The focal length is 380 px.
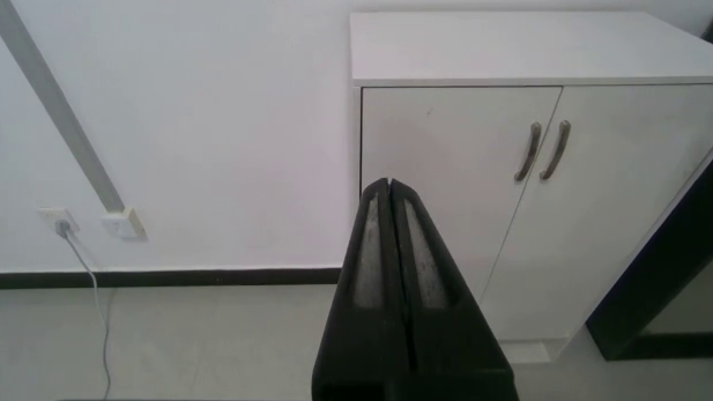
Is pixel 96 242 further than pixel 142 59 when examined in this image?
Yes

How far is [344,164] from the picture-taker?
861mm

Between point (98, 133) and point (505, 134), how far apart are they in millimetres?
794

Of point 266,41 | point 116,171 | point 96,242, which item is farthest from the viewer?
point 96,242

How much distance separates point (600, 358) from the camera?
1006mm

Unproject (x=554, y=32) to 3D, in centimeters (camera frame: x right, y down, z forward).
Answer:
(29.7, -25.2, 57.2)

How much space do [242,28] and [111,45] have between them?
238 mm

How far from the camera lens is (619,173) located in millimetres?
553

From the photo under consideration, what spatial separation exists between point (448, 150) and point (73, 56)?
27.21 inches

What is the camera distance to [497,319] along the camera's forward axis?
2.679 ft

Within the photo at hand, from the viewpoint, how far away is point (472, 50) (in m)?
0.511

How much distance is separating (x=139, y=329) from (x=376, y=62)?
3.277 ft

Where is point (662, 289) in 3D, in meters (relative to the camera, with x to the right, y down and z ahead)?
(0.622, 0.181, 0.760)

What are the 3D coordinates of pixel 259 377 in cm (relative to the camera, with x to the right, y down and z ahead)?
(-24.6, 44.9, 95.5)

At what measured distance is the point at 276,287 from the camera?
113.1 cm

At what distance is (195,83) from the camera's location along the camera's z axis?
28.85 inches

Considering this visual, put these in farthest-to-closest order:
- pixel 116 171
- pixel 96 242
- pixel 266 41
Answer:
pixel 96 242
pixel 116 171
pixel 266 41

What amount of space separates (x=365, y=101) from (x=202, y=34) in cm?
40.3

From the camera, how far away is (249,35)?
680 millimetres

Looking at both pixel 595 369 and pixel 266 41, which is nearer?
pixel 266 41

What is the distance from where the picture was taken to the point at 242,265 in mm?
1087

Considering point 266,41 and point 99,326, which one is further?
point 99,326

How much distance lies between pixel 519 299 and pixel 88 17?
951 mm
